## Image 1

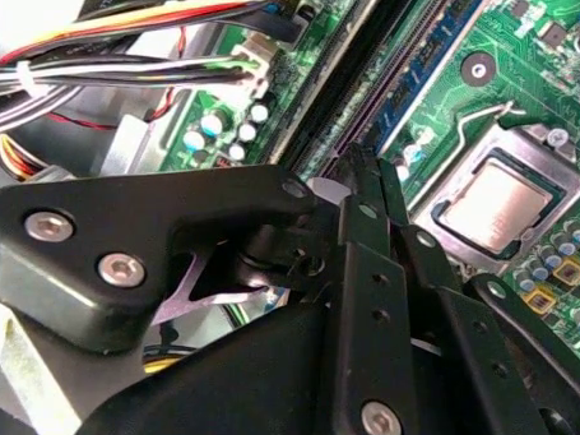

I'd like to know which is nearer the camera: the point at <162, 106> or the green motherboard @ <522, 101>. green motherboard @ <522, 101>
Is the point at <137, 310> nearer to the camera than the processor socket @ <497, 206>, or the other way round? point at <137, 310>
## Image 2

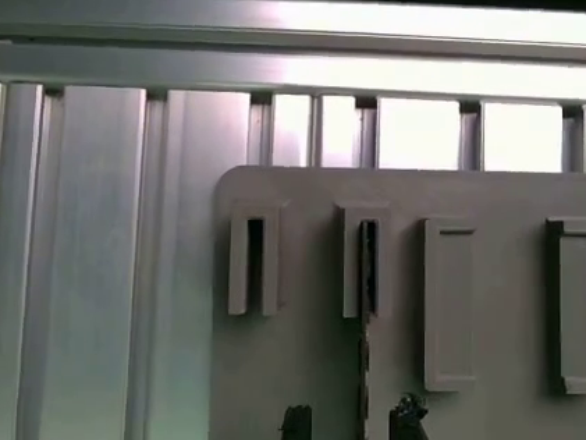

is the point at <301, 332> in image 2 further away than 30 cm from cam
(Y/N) N
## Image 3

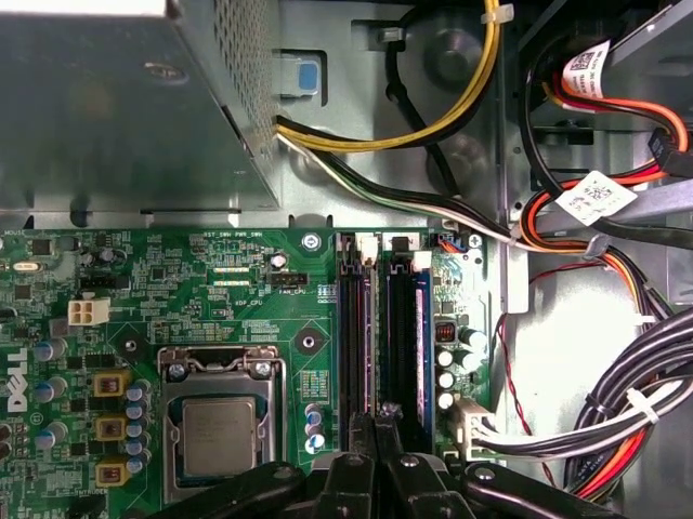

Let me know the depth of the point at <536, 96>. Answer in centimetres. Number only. 17.7
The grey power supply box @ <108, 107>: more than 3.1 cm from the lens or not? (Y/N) Y
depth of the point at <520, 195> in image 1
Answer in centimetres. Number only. 18.4
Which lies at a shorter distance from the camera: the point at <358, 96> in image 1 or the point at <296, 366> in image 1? point at <296, 366> in image 1
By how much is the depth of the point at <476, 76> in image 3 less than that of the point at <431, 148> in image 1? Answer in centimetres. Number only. 4.7
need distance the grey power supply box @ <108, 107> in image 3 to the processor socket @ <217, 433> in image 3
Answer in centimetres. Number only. 14.5
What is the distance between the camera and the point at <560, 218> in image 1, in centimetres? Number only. 18.9
